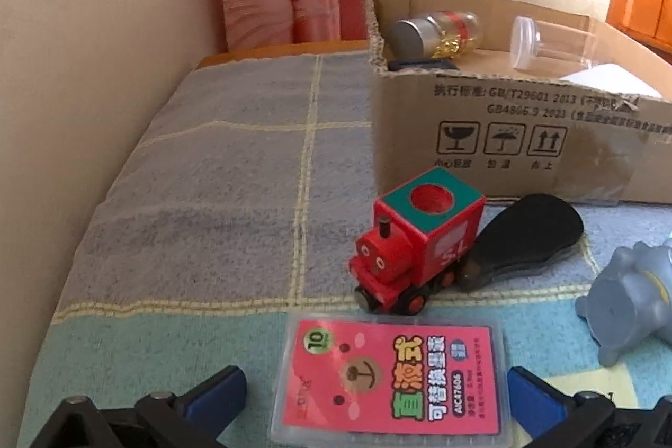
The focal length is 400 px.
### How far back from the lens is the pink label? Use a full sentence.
The distance between the camera and the pink label comes out to 0.144 m.

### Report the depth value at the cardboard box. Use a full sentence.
The cardboard box is at a depth of 0.177 m.

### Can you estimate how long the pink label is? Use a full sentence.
The estimated length of the pink label is 0.078 m.

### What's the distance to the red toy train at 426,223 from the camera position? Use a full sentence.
The camera depth at the red toy train at 426,223 is 0.139 m.

